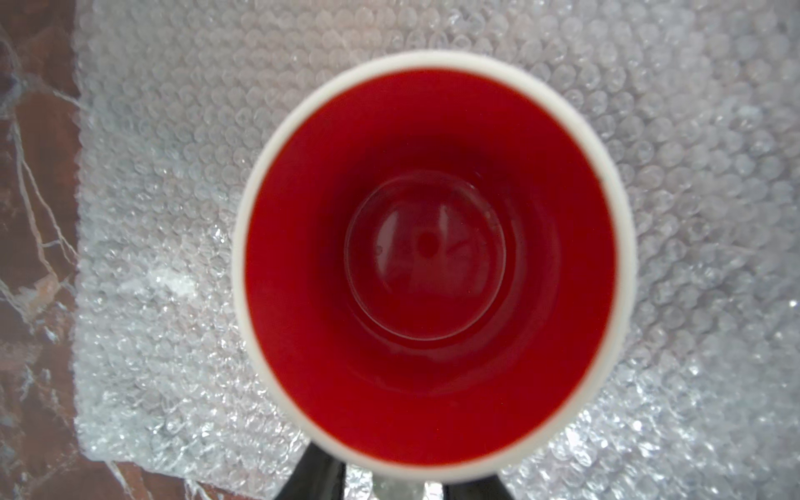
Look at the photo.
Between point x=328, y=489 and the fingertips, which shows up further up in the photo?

The fingertips.

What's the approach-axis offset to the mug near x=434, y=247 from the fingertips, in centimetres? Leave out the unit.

5.6

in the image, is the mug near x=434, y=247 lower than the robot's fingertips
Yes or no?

No.

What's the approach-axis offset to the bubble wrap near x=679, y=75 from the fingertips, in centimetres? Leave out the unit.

8.0

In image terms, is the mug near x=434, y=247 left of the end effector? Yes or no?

No.

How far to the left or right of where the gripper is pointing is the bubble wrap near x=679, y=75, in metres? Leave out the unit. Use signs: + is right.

+0.125

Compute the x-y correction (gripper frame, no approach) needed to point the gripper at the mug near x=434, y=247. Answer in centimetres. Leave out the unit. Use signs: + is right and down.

[+2.0, -3.1]

